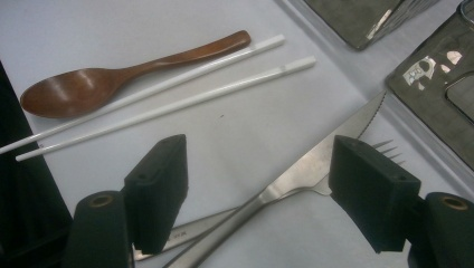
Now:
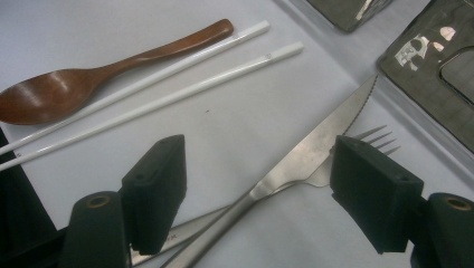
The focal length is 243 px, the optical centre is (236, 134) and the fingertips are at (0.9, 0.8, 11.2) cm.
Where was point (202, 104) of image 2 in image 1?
[217, 110]
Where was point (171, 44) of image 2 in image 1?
[191, 50]
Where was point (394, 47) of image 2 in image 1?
[402, 67]
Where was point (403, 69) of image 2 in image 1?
[410, 88]
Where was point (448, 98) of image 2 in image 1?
[453, 118]
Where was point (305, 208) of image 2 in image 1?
[311, 215]
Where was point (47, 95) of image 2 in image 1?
[73, 91]
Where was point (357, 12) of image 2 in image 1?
[368, 32]
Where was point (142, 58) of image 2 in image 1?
[162, 63]
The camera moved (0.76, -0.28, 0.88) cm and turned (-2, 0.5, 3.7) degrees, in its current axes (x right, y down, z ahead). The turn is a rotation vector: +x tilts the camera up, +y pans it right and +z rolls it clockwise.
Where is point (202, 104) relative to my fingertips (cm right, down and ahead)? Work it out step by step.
In image 1: (217, 110)
Lens distortion: small
Without the rotation = (217, 110) rotated by (2, -0.5, -3.7) degrees = (213, 103)
Shift in x = 213 - 202 = 11 px
Pixels from centre = 213 - 236 = -23 px
Depth = (focal length * move right - pixels from centre * move ahead) / shift = (243 * 0.76 - (-23) * 0.88) / 11 = (184.68 - (-20.24)) / 11 = 204.92 / 11 = 18.6 cm
Right of the camera = (x - centre x) * depth / focal length = (202 - 236) * 18.6 / 243 = -2.6 cm
Down from the camera = (y - centre y) * depth / focal length = (104 - 134) * 18.6 / 243 = -2.3 cm
Offset = (right, down, depth) - fingertips = (-2.6, -2.3, 18.6) - (0.9, 0.8, 11.2) = (-3.5, -3.1, 7.4) cm
Between the fingers? no
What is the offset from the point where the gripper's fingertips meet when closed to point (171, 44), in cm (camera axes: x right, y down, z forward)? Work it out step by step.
In image 1: (191, 50)
Lens distortion: small
Without the rotation = (191, 50) rotated by (2, -0.5, -3.7) degrees = (183, 43)
Shift in x = 183 - 171 = 12 px
Pixels from centre = 183 - 236 = -53 px
Depth = (focal length * move right - pixels from centre * move ahead) / shift = (243 * 0.76 - (-53) * 0.88) / 12 = (184.68 - (-46.64)) / 12 = 231.32 / 12 = 19.3 cm
Right of the camera: about -5.2 cm
Down from the camera: about -7.3 cm
Offset = (right, down, depth) - fingertips = (-5.2, -7.3, 19.3) - (0.9, 0.8, 11.2) = (-6.1, -8.1, 8.1) cm
Between the fingers? no
